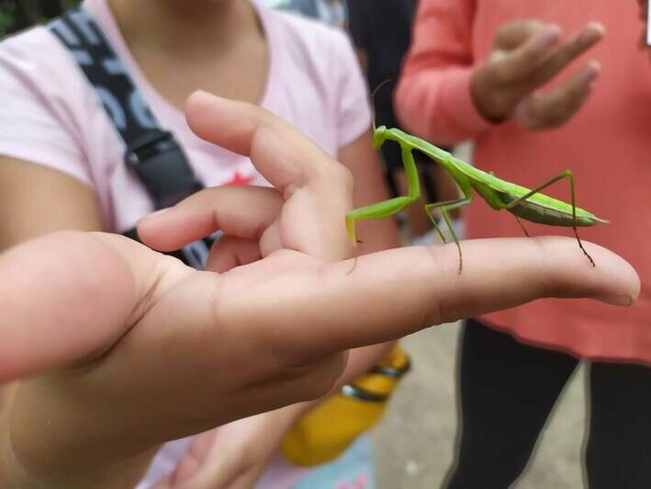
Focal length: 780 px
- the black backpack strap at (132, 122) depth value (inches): 26.0
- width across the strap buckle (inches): 1.6
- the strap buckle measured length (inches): 2.5
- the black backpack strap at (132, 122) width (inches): 1.3
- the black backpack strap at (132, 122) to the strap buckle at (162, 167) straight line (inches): 1.9
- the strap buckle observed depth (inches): 25.6
